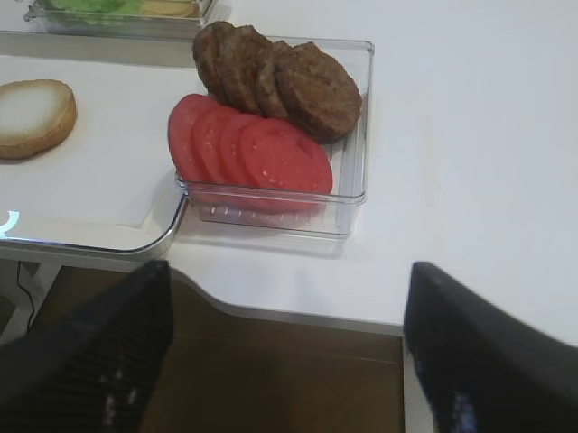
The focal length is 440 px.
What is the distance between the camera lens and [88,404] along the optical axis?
76 mm

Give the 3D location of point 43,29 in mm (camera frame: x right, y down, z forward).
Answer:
(-262, -184, 470)

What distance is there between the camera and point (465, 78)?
1.475 feet

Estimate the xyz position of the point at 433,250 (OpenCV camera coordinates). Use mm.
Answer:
(104, 35, 323)

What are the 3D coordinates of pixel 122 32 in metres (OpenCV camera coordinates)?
(-0.177, -0.179, 0.466)

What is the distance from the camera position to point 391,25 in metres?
0.514

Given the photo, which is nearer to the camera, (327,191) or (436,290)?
(436,290)

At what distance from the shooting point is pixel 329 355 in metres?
1.133

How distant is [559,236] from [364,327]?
163mm

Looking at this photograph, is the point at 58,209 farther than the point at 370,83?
No

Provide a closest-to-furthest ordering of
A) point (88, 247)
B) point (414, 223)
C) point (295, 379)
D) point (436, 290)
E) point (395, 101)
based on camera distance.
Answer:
point (436, 290), point (88, 247), point (414, 223), point (395, 101), point (295, 379)

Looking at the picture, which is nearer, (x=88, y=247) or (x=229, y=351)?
(x=88, y=247)

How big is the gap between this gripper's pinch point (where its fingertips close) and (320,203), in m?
0.178

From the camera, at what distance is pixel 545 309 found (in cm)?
29.2

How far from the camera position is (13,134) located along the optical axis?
381 mm

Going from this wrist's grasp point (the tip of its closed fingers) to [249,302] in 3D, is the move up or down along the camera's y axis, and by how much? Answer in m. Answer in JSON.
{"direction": "down", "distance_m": 0.043}

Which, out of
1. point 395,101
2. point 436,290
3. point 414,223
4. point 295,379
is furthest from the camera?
point 295,379

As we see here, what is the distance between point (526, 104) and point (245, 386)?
3.050 ft

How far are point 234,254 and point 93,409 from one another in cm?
24.7

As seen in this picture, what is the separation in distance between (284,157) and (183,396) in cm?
94.1

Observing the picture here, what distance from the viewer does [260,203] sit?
31.2cm

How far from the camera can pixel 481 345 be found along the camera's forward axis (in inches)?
3.11

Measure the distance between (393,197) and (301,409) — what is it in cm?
86.0

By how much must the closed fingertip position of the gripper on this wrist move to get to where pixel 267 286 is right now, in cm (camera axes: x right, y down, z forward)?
(-1.6, 3.3, 18.5)

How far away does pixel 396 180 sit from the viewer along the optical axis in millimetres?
366

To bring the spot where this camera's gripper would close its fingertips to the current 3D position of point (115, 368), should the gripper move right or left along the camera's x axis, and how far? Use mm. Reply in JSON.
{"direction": "left", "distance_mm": 34}

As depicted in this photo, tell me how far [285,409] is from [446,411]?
106.1cm
